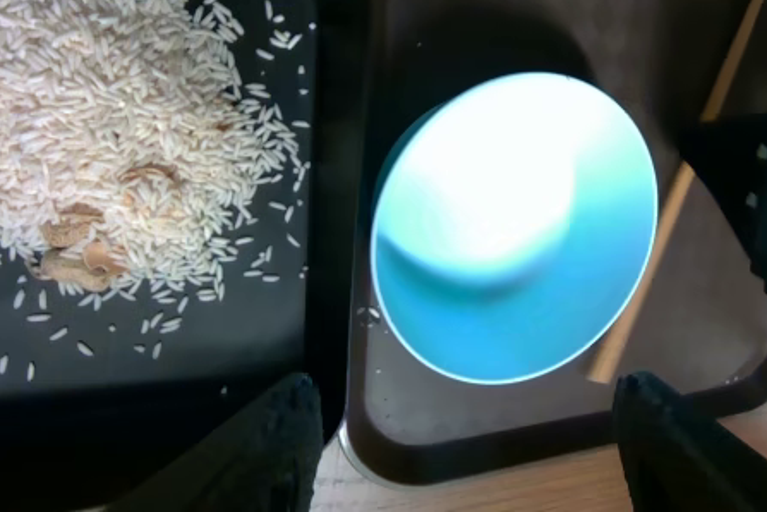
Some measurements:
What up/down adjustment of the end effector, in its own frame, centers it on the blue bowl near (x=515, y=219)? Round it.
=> down: 5 centimeters
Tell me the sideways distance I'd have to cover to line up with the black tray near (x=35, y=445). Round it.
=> left: 15 centimeters
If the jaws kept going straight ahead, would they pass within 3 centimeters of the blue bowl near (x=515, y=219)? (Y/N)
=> N
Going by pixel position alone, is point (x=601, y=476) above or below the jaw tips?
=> below
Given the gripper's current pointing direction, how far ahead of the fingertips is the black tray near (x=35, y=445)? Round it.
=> ~7 centimeters
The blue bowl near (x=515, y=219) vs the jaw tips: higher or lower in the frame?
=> higher
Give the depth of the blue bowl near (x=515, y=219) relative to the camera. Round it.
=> ~25 centimeters
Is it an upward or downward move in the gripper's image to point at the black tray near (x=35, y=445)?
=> down
